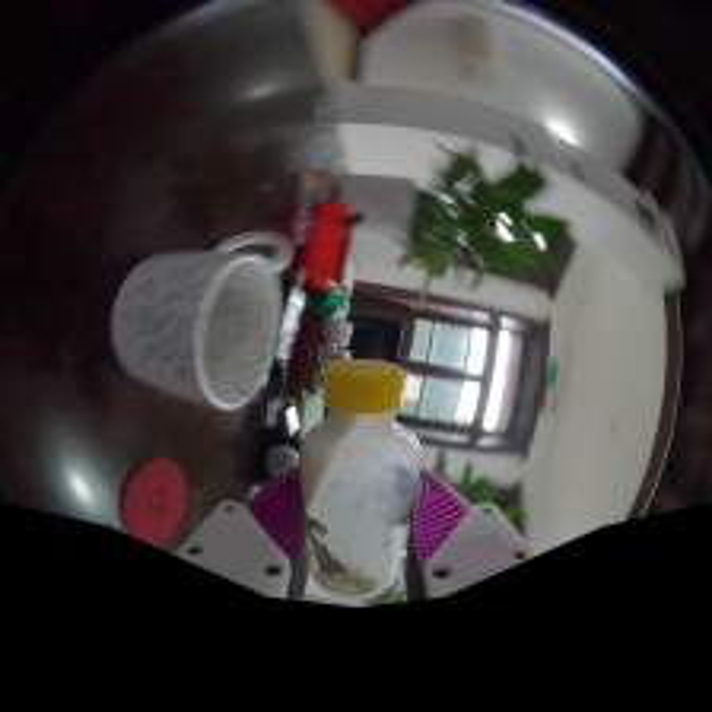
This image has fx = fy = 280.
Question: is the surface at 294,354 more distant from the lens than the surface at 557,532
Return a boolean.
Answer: false

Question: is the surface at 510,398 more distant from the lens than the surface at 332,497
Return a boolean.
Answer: true

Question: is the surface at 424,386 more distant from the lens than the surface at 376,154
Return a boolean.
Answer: true

